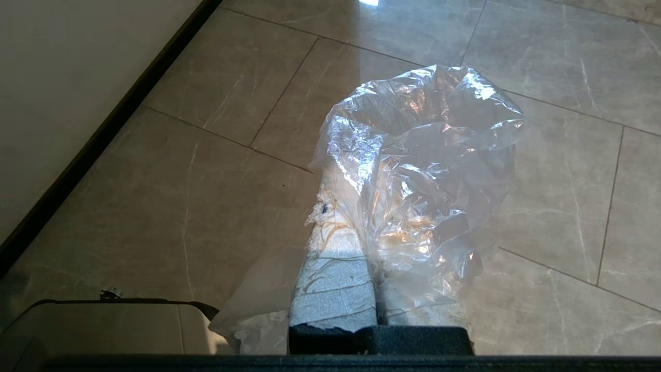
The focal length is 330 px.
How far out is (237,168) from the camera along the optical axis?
80.5 cm

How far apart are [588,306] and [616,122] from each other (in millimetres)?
453

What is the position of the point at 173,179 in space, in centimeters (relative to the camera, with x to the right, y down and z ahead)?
(-38.7, -2.4, 80.6)

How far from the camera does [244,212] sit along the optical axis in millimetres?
760

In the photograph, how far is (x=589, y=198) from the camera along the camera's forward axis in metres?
0.71

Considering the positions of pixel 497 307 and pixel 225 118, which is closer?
pixel 497 307

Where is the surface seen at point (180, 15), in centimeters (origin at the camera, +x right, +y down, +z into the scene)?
(-43.0, -49.7, 93.1)

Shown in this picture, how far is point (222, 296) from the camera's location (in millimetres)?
691

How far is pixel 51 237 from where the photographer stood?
0.77 meters

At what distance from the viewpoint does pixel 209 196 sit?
781mm

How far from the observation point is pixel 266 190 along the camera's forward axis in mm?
777

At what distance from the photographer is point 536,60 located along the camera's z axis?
0.87m

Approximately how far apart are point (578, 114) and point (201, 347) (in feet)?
3.08

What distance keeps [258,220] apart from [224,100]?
0.36 meters

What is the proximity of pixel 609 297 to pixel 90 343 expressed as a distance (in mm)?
869

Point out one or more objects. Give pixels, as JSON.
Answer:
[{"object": "trash bag", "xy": [428, 155]}]

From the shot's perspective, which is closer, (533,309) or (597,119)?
(533,309)

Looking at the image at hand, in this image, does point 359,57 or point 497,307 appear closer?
point 497,307
